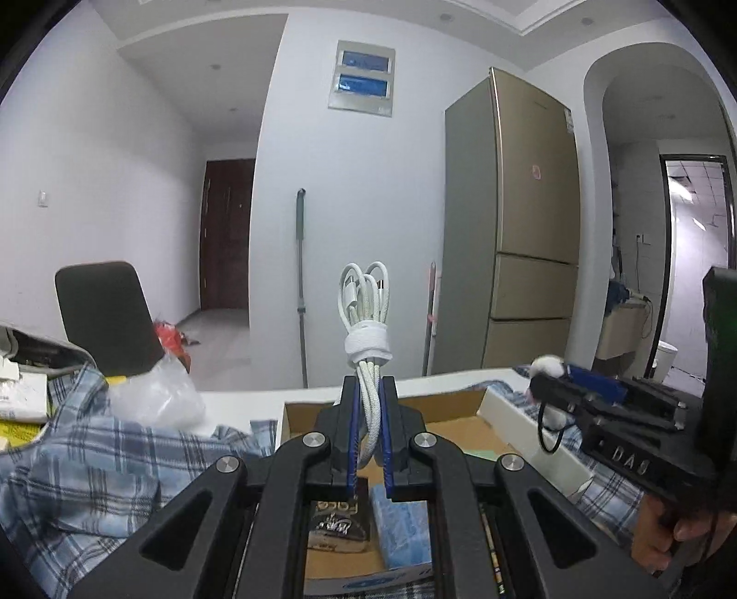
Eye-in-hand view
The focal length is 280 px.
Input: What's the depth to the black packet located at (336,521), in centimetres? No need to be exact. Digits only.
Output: 15
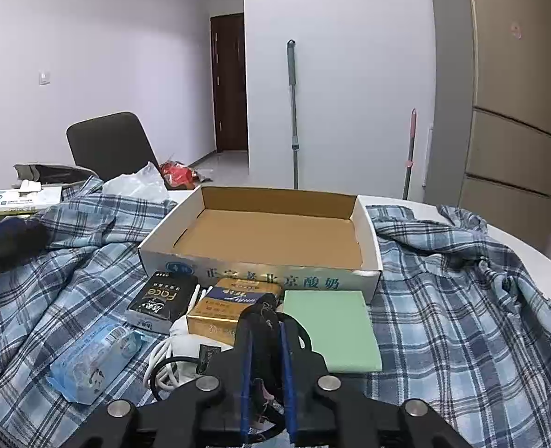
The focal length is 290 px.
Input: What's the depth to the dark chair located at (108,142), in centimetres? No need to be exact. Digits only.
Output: 89
